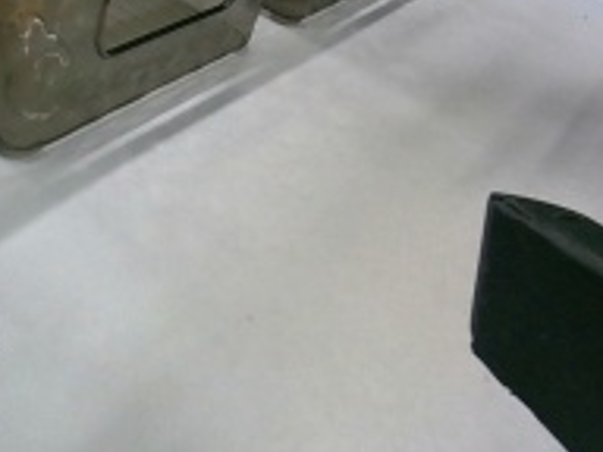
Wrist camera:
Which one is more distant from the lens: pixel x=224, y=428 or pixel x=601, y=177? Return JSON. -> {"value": "pixel x=601, y=177"}
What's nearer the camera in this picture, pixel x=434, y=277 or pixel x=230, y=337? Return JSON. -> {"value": "pixel x=230, y=337"}
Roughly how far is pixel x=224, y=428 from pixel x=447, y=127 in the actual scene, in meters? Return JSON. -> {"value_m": 0.201}
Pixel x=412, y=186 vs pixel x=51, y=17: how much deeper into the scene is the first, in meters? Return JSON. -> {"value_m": 0.096}
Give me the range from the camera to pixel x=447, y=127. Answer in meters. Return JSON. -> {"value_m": 0.333}
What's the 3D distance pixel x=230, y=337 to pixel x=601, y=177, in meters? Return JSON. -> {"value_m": 0.220}
